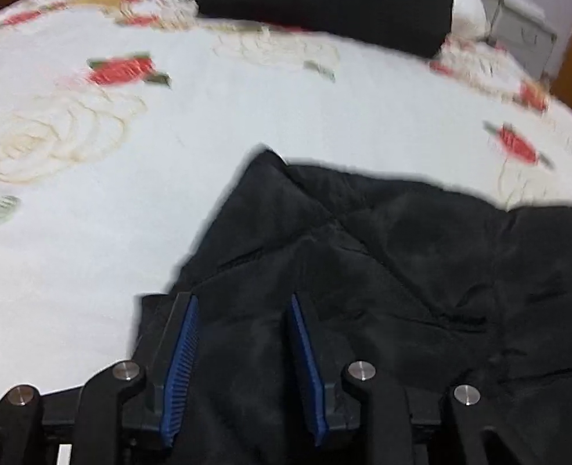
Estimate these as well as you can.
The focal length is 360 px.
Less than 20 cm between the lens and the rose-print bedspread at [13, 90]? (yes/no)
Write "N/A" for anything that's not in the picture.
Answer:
No.
